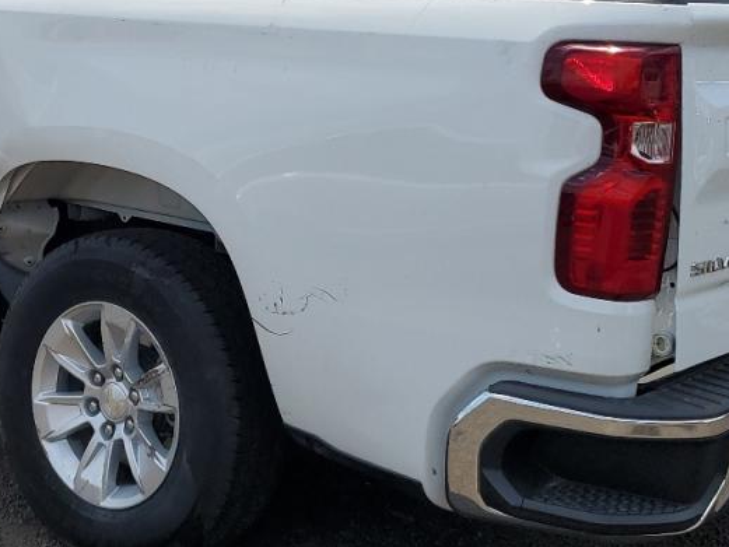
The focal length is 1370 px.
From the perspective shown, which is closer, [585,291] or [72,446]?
[585,291]

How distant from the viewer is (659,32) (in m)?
2.52

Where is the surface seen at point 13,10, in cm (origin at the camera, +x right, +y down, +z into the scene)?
(-86, -65, 328)

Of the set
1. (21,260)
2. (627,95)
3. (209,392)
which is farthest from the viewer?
(21,260)

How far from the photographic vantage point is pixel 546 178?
2.53m

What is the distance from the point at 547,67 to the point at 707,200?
419mm

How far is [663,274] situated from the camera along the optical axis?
2.61 metres

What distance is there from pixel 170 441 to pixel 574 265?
1.23m

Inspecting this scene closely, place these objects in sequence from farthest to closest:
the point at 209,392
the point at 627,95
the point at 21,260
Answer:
the point at 21,260 → the point at 209,392 → the point at 627,95

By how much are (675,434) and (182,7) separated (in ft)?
4.49

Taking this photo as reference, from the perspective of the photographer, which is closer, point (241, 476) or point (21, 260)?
point (241, 476)

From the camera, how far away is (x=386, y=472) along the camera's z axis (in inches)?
113

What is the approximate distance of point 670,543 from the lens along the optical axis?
3870 mm

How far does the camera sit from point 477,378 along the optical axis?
269 centimetres

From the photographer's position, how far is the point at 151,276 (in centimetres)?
313

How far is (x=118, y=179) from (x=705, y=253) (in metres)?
1.46

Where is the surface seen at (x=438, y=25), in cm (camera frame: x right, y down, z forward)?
(14, -47, 263)

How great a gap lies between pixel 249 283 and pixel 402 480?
0.52 m

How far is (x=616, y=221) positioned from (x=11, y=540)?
1903mm

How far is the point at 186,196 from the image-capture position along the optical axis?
3.01m

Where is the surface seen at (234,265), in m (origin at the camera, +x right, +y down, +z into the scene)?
(-0.29, -0.02, 3.01)

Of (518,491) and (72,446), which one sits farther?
(72,446)

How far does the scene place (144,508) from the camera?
326 cm
